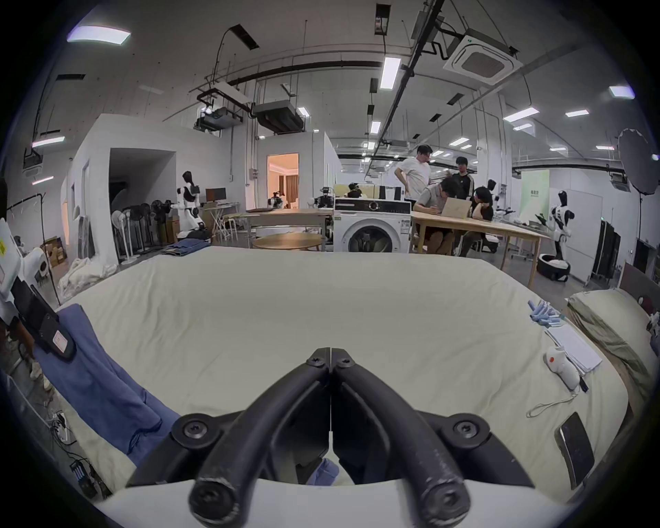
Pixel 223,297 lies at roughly 0.5 m from the camera.
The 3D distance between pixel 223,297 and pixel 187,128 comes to 5.8 m.
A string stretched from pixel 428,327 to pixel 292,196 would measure 6.9 m.
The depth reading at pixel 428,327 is 0.4 m.
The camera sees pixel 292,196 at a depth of 6.7 m.
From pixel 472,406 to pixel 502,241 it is 5.0 m.
